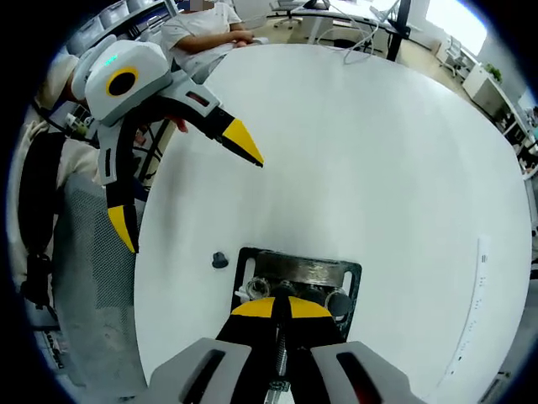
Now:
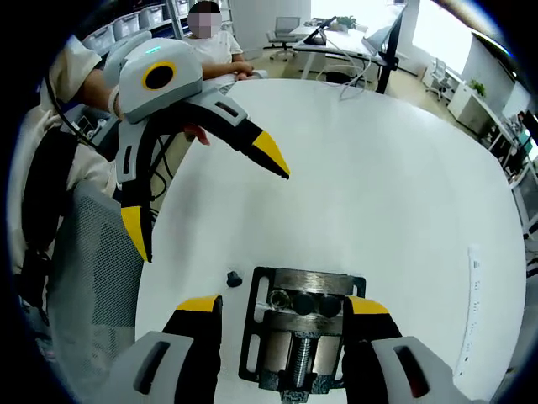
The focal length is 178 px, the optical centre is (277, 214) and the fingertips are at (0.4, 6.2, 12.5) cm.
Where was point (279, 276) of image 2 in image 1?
[260, 263]
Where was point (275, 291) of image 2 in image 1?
[255, 279]
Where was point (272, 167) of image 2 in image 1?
[246, 156]
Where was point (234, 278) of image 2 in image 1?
[219, 260]
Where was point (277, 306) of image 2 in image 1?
[257, 295]
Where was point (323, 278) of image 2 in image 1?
[308, 266]
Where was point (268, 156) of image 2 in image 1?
[239, 145]
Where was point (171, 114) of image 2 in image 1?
[147, 108]
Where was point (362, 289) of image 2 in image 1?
[357, 277]
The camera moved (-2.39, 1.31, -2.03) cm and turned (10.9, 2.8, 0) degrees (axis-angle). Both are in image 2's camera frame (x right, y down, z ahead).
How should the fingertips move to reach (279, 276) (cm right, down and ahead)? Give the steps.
In image 1: (260, 263)
Lens distortion: small
Corrected for the turn = (260, 263) rotated by (-10.9, -2.8, 0) degrees = (250, 302)
Shift in x = 250 - 279 = -29 px
Pixels from centre = 250 - 277 = -27 px
Depth = (focal length · move right - pixels from centre · move ahead) / shift = (178 · (-2.39) - (-27) · (-2.03)) / (-29) = (-425.42 - 54.81) / (-29) = -480.23 / (-29) = 16.6 cm
Right of the camera ≈ 0.2 cm
Down from the camera ≈ 6.0 cm
Offset = (right, down, depth) - fingertips = (0.2, 6.0, 16.6) - (0.4, 6.2, 12.5) = (-0.2, -0.2, 4.1) cm
Would closing now pinch that exact spot? no
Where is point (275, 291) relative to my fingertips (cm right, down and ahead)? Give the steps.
In image 1: (255, 279)
Lens distortion: small
Corrected for the turn = (255, 279) rotated by (-10.9, -2.8, 0) degrees = (244, 322)
Shift in x = 244 - 275 = -31 px
Pixels from centre = 244 - 277 = -33 px
Depth = (focal length · move right - pixels from centre · move ahead) / shift = (178 · (-2.39) - (-33) · (-2.03)) / (-31) = (-425.42 - 66.99) / (-31) = -492.41 / (-31) = 15.9 cm
Right of the camera ≈ -0.2 cm
Down from the camera ≈ 7.4 cm
Offset = (right, down, depth) - fingertips = (-0.2, 7.4, 15.9) - (0.4, 6.2, 12.5) = (-0.6, 1.2, 3.4) cm
Would closing now pinch that exact spot? no
